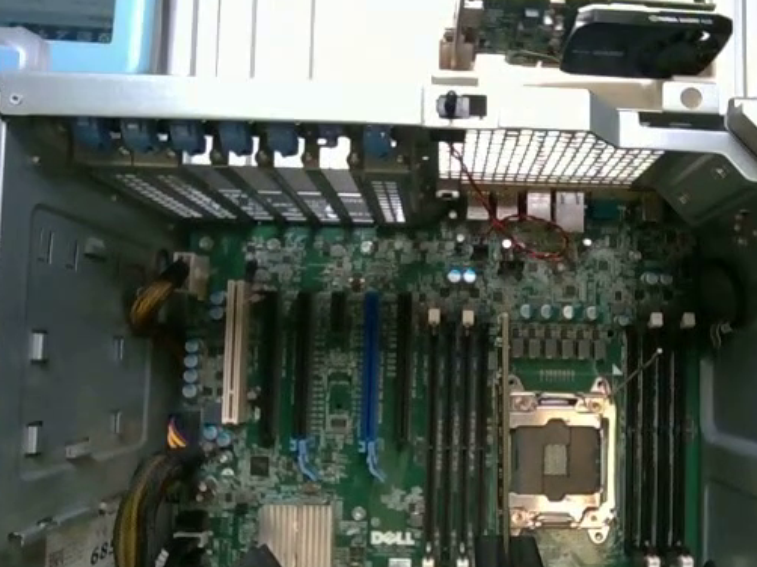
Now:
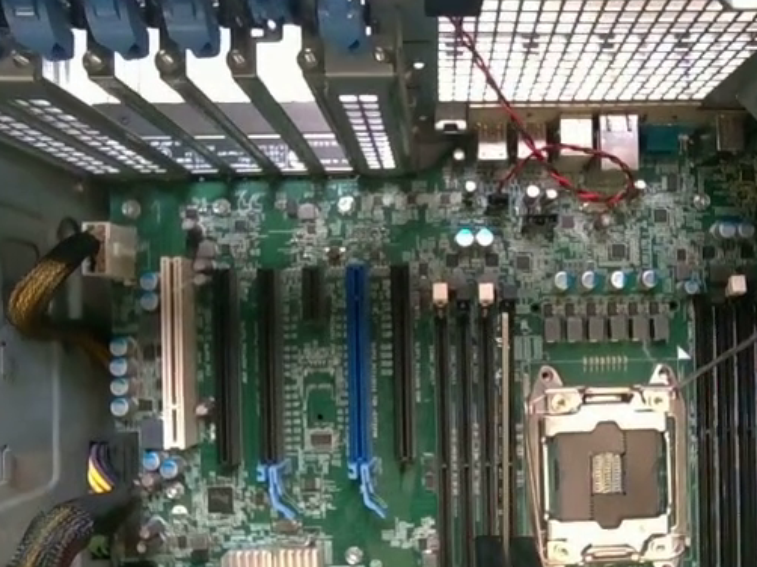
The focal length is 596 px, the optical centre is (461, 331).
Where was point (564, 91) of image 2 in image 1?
[529, 175]
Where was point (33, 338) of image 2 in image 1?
[139, 335]
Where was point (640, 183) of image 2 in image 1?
[587, 241]
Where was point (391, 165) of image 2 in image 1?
[402, 219]
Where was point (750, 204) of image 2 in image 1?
[671, 259]
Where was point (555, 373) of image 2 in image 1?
[519, 380]
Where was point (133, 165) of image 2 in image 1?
[214, 212]
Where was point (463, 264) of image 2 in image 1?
[453, 295]
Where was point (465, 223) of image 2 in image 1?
[455, 265]
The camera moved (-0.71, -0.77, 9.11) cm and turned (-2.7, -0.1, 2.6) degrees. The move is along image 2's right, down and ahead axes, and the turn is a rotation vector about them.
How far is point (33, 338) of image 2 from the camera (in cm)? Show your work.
Same point in image 1: (139, 335)
Lens distortion: small
Without the rotation = (139, 335) rotated by (2.7, 0.1, -2.6) degrees = (140, 321)
Disparity in x = 140 - 33 = 107 px
Pixels from centre = 140 - 461 = -321 px
Depth = (focal length × move right - pixels from centre × move ahead) / disparity = (596 × (-0.71) - (-321) × 9.11) / 107 = (-423.16 - (-2924.31)) / 107 = 2501.15 / 107 = 23.4 cm
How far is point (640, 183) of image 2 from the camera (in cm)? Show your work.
Same point in image 1: (587, 241)
Lens distortion: small
Without the rotation = (587, 241) rotated by (2.7, 0.1, -2.6) degrees = (584, 206)
Disparity in x = 584 - 640 = -56 px
Pixels from centre = 584 - 461 = 123 px
Depth = (focal length × move right - pixels from centre × move ahead) / disparity = (596 × (-0.71) - 123 × 9.11) / (-56) = (-423.16 - 1120.53) / (-56) = -1543.69 / (-56) = 27.6 cm
